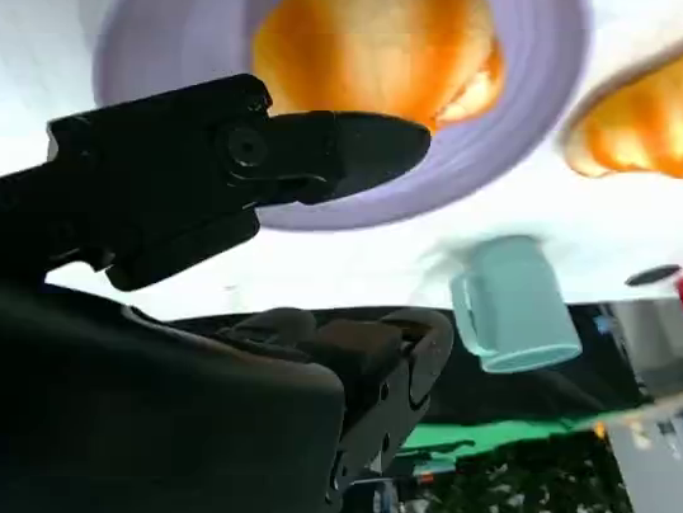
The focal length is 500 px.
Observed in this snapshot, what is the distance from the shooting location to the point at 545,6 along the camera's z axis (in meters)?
0.192

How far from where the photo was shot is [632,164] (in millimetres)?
254

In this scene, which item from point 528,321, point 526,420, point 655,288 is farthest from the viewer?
point 526,420

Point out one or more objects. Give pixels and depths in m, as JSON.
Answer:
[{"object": "plate", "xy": [545, 100], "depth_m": 0.228}, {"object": "bread", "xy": [380, 37], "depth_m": 0.166}, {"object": "cup", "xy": [513, 305], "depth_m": 0.383}]

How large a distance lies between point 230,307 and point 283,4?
344mm

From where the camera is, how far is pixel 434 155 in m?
0.272

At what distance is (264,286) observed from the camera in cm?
44.1

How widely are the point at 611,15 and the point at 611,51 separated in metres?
0.022

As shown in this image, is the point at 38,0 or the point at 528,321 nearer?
the point at 38,0

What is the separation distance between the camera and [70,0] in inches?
6.83

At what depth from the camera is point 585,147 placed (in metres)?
0.266

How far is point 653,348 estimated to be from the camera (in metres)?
1.730

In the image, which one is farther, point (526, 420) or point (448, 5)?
point (526, 420)

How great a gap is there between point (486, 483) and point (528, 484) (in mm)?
295

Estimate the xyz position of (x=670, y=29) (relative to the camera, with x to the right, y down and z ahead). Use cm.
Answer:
(14.8, -10.2, 21.7)

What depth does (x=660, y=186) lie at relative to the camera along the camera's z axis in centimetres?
34.8

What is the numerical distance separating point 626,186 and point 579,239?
8.3 centimetres

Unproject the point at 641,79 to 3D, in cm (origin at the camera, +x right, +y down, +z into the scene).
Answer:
(14.9, -8.8, 24.1)
